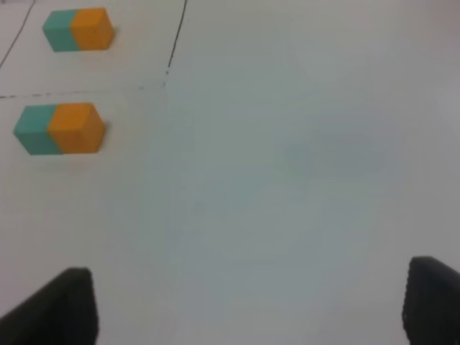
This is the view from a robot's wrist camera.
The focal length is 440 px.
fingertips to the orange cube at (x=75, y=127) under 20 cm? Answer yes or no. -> no
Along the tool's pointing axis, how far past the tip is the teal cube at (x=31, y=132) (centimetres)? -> 34.1
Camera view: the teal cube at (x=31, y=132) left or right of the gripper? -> left
